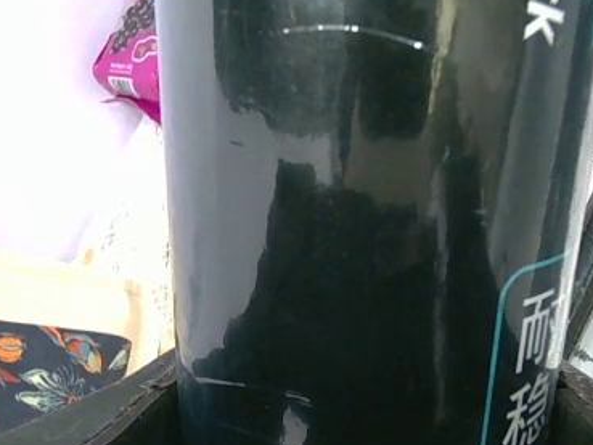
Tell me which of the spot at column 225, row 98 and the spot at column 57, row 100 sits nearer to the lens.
spot at column 225, row 98
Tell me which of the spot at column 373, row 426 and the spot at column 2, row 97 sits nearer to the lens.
spot at column 373, row 426
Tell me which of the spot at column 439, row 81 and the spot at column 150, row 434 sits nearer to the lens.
spot at column 439, row 81
